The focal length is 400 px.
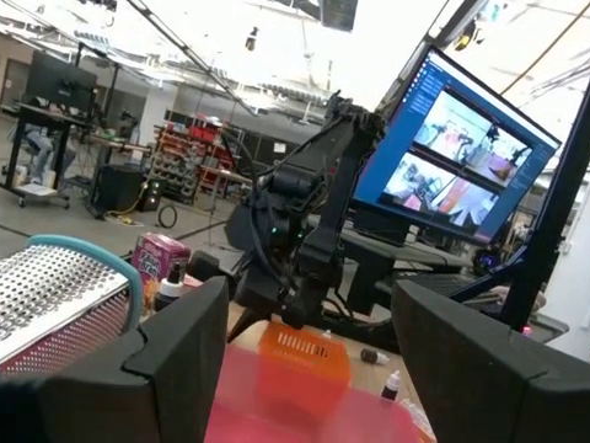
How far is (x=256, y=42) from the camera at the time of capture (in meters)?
4.21

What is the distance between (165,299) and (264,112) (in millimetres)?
4198

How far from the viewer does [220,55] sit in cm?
428.2

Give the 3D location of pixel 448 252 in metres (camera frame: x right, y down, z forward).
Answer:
(0.428, 0.088, 1.137)

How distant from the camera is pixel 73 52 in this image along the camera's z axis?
13.932 feet

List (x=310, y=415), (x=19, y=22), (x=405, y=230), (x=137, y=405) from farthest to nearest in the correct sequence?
(x=19, y=22)
(x=405, y=230)
(x=310, y=415)
(x=137, y=405)

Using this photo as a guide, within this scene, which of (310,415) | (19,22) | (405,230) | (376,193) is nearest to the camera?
(310,415)

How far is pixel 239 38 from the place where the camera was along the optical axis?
4.20 m

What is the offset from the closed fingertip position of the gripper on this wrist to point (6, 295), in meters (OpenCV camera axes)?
(-0.216, 0.034, 0.169)

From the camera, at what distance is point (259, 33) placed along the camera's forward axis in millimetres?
4182

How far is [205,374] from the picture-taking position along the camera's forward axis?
3.28 inches

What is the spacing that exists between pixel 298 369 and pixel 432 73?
712mm

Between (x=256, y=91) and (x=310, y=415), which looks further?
(x=256, y=91)

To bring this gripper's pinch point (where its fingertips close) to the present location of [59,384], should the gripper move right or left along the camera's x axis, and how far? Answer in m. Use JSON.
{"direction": "left", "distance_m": 0.027}

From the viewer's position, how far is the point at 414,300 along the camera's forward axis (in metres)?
0.09

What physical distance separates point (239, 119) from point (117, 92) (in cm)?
137.3

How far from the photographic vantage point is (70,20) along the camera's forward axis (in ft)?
13.58

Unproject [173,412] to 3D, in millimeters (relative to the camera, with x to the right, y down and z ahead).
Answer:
(-20, 32, 65)

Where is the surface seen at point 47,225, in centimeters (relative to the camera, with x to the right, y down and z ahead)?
(-172.7, 2.9, 267.2)

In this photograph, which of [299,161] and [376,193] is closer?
[299,161]

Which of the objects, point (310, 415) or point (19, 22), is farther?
point (19, 22)

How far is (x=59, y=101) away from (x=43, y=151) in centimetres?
45.3

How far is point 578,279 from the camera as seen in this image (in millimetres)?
3100

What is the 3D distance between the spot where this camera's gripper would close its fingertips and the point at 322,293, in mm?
480

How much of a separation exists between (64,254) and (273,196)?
0.23 m

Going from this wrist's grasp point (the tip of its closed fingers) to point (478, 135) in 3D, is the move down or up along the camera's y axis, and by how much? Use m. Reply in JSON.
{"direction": "up", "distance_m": 0.230}
